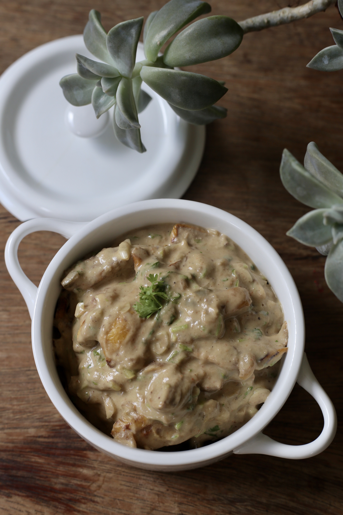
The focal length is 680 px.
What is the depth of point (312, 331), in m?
0.43
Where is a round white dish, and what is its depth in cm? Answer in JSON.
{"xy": [103, 237], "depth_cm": 38.1}
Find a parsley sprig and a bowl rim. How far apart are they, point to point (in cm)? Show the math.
Parsley sprig: pixel (150, 297), depth ≈ 34.2 cm
Bowl rim: pixel (216, 446), depth ≈ 33.9 cm
Difference in the image plane ≈ 8.1 cm
Depth difference = 34.2 - 33.9 = 0.3 cm
Distance = sqrt(difference in the image plane^2 + depth difference^2) = sqrt(8.1^2 + 0.3^2) = 8.1 cm
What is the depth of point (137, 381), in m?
0.34
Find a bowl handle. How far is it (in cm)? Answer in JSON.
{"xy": [306, 448], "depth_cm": 34.8}
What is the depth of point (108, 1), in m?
0.46
